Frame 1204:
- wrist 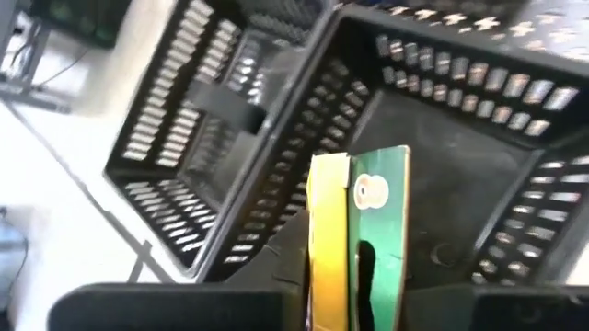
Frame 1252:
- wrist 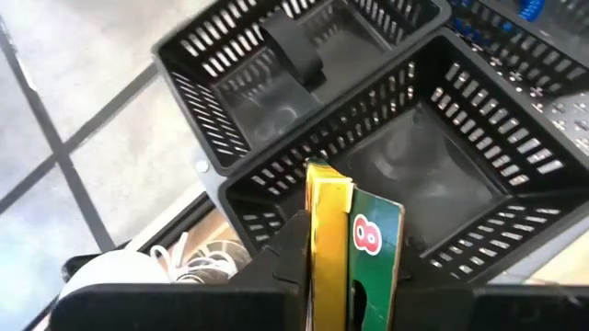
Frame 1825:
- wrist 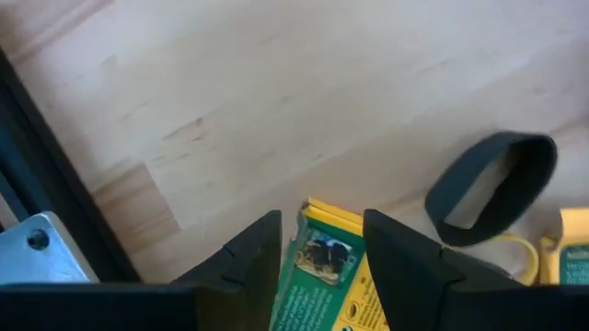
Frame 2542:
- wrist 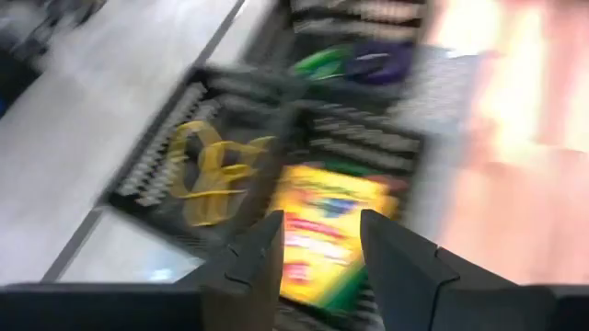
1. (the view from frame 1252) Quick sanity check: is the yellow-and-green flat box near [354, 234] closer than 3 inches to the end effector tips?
yes
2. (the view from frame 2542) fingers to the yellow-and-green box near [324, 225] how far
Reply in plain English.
The yellow-and-green box near [324, 225] sits 4.1 inches from the gripper's fingertips.
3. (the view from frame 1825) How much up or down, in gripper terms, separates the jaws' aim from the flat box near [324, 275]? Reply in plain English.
In the wrist view, the vertical jog that puts the tool tip in line with the flat box near [324, 275] is 1.4 inches down.
